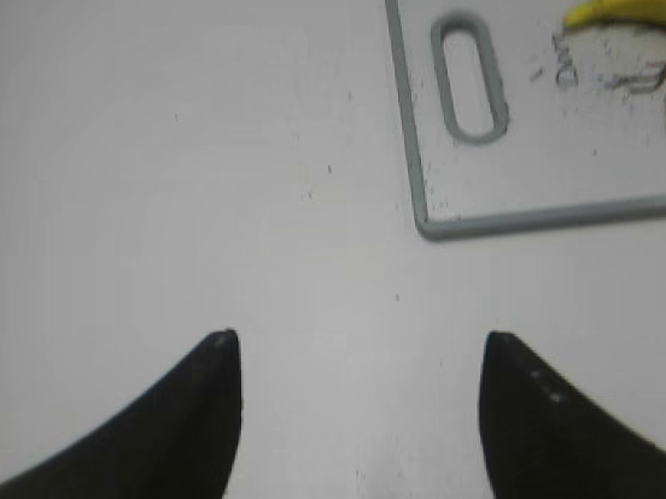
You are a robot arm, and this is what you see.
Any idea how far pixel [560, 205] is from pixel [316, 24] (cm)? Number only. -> 22.4
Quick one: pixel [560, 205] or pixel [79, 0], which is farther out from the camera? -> pixel [79, 0]
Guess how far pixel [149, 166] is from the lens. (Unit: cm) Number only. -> 40.5
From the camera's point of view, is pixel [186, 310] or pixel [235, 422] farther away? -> pixel [186, 310]
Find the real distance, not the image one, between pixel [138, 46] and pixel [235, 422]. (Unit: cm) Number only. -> 40.5
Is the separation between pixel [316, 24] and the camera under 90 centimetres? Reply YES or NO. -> YES.
